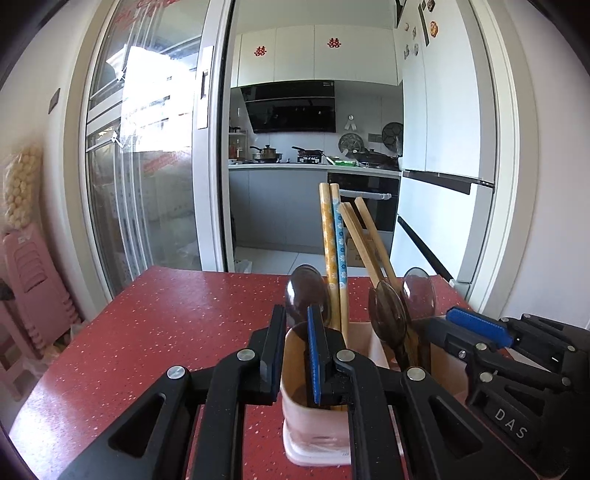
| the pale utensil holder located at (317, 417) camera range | 0.096 m |
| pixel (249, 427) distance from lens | 0.185 m |
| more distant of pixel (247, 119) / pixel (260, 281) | pixel (247, 119) |
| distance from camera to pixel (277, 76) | 1.609 m |
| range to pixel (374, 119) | 1.919 m |
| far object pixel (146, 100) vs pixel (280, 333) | pixel (146, 100) |
